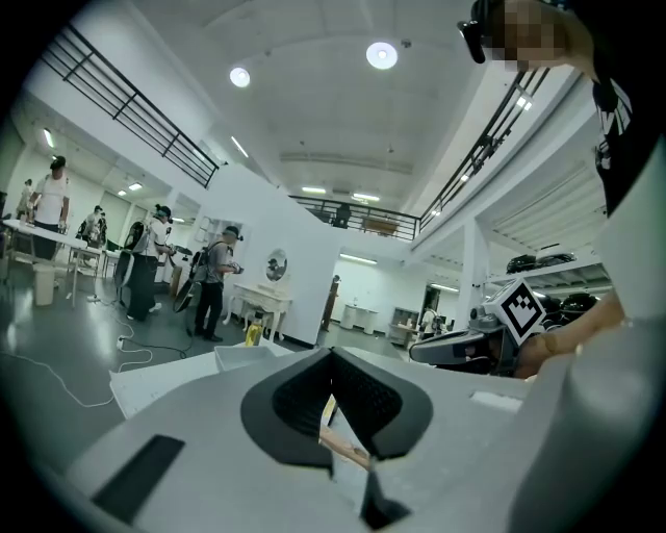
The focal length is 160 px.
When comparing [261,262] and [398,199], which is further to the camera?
[398,199]

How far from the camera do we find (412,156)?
4.338m

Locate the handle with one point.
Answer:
(343,449)

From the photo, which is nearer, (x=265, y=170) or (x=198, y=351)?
(x=198, y=351)

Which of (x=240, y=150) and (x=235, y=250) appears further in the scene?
(x=240, y=150)

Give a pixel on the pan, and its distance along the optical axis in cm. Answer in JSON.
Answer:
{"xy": [246, 357], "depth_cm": 35.8}

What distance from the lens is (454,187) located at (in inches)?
99.45

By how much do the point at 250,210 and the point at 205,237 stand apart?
1172 millimetres

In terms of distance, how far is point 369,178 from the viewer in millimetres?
5955

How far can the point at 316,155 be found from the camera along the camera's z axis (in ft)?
18.151

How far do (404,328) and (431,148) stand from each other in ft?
17.852

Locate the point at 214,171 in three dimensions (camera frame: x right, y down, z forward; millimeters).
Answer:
(-3436, -2879, 3558)

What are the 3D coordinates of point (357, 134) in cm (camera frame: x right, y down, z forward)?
(83.3, -440.6, 421.4)

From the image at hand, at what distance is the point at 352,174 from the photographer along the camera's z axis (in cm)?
600.7

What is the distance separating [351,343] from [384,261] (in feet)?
9.551

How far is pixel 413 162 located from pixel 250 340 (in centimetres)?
653.1

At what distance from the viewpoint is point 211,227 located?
2.919 m

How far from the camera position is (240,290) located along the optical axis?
2.433 metres

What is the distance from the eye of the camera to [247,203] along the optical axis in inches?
122.97
